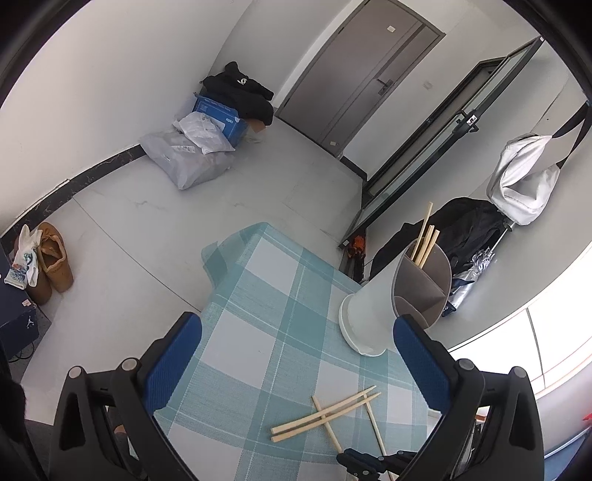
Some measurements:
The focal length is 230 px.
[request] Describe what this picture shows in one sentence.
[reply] A gripper with blue pads reaches over a cloth-covered table holding thin wooden sticks and a pale divided container, with bags and a closed door in the background.
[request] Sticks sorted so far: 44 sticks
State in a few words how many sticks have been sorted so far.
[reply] 44 sticks
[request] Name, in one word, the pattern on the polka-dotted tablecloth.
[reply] Checkered
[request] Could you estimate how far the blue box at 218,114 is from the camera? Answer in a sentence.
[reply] The photo places the blue box at 218,114 at a depth of 97.4 cm.
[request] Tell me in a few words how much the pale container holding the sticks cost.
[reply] Can't tell from a photo.
